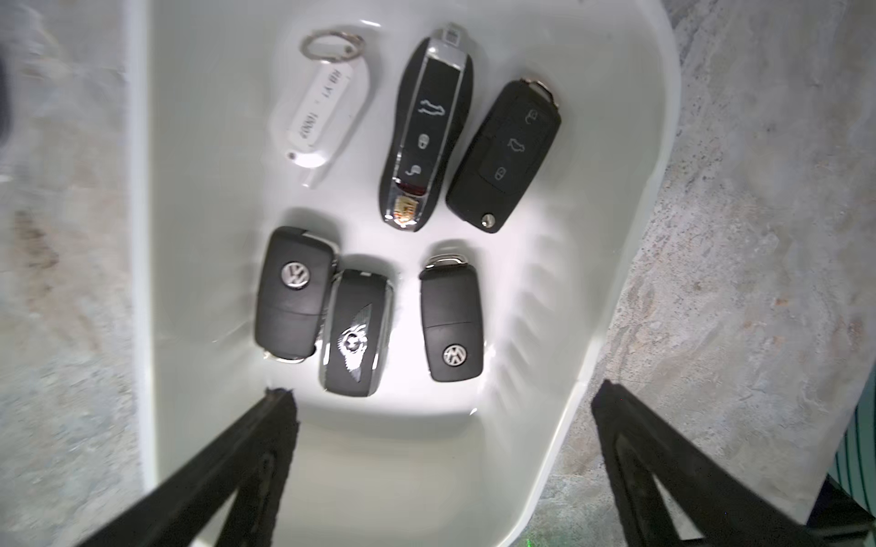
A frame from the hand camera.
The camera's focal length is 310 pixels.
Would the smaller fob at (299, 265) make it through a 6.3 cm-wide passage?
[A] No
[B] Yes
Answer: B
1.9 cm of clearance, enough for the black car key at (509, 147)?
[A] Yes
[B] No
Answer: B
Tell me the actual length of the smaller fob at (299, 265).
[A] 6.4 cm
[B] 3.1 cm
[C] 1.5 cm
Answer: A
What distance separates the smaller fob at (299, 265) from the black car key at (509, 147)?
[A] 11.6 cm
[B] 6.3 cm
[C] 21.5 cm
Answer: A
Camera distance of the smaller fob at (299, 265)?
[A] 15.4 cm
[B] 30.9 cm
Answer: A
